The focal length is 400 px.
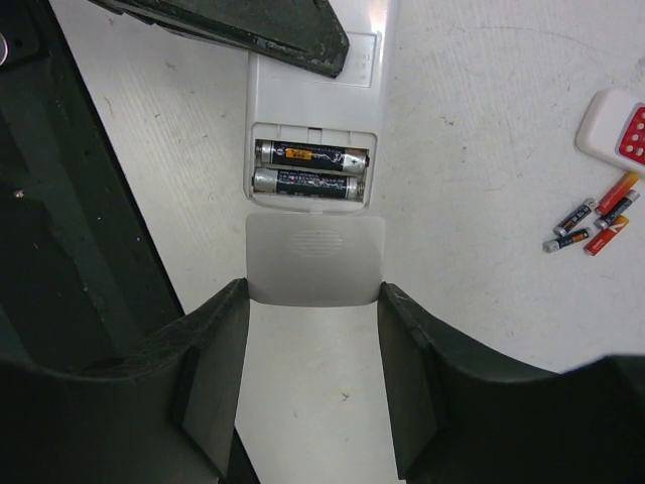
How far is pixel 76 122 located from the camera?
30.7 cm

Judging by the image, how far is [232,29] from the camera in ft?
0.450

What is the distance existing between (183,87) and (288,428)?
0.315 metres

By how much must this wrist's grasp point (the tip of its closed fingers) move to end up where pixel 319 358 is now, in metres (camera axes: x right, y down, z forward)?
(0.002, 0.089, 0.214)

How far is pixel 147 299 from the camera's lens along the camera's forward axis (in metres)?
0.339

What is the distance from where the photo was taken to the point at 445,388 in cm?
7.1

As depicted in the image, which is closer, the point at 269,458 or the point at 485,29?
the point at 485,29

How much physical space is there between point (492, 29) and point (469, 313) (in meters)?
0.242

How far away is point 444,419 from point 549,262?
0.347 m

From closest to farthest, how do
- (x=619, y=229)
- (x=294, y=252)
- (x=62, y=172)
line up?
(x=294, y=252)
(x=62, y=172)
(x=619, y=229)

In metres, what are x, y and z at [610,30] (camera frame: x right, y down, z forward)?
(0.240, -0.174, 0.325)

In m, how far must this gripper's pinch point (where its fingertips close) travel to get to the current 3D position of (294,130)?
0.063

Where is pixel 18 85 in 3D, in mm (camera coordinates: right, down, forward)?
(-228, -118, 297)

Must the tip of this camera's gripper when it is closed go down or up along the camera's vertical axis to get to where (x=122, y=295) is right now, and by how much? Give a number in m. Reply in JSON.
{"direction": "down", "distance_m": 0.028}

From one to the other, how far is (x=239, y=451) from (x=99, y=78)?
0.348 m

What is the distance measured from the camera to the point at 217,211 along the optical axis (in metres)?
0.330

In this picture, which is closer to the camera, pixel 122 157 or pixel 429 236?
pixel 122 157

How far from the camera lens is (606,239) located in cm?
35.2

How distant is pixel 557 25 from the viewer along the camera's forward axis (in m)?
0.321

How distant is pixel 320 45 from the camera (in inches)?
5.58

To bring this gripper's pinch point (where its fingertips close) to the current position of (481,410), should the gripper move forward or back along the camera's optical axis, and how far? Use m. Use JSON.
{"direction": "back", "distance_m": 0.094}

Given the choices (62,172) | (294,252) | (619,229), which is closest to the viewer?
(294,252)

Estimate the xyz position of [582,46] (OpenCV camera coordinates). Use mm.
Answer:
(217, -161, 326)

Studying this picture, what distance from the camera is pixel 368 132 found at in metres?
0.156

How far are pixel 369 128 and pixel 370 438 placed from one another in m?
0.330

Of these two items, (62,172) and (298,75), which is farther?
(62,172)

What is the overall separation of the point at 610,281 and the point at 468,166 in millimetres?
183
